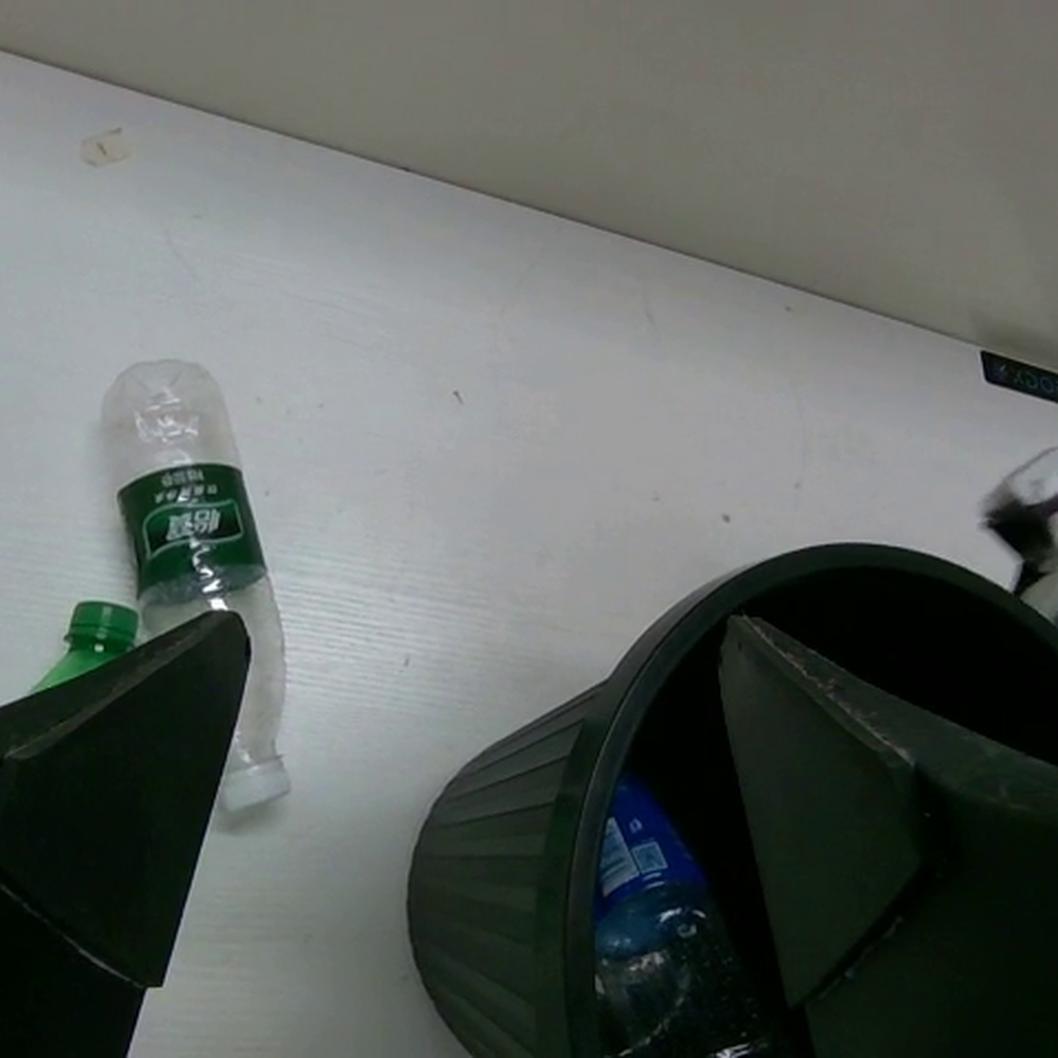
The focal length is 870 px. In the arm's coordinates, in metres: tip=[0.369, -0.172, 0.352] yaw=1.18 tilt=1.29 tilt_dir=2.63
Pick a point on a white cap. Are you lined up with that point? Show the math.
White cap: pixel (258, 783)
Going straight down, the gripper lands at: (260, 788)
Offset right in the picture ≈ -0.001 m
Offset up in the picture ≈ 0.003 m
Picture right, in the arm's axes = (cos(yaw), sin(yaw)) = (cos(1.18), sin(1.18)) = (0.381, 0.925)
Picture up, in the arm's axes = (-sin(yaw), cos(yaw)) = (-0.925, 0.381)
Move = offset right · picture right + offset up · picture up = -0.001 · (0.381, 0.925) + 0.003 · (-0.925, 0.381) = (-0.003, 0.000) m
New position = tip + move = (0.369, -0.172) + (-0.003, 0.000) = (0.366, -0.172) m
Length of the move = √((-0.003)² + 0.000²) = 0.003 m
Lined up (within 0.02 m)? 0.003 < 0.02, so yes
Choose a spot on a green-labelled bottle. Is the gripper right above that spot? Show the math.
Green-labelled bottle: pixel (102, 629)
Going straight down, the gripper lands at: (260, 788)
Offset right in the picture ≈ -0.080 m
Offset up in the picture ≈ 0.070 m
Picture right, in the arm's axes = (cos(yaw), sin(yaw)) = (cos(1.18), sin(1.18)) = (0.381, 0.925)
Picture up, in the arm's axes = (-sin(yaw), cos(yaw)) = (-0.925, 0.381)
Move = offset right · picture right + offset up · picture up = -0.080 · (0.381, 0.925) + 0.070 · (-0.925, 0.381) = (-0.095, -0.047) m
New position = tip + move = (0.369, -0.172) + (-0.095, -0.047) = (0.274, -0.219) m
Length of the move = √((-0.095)² + (-0.047)²) = 0.106 m
Lined up (within 0.02 m)? 0.106 ≥ 0.02, so no
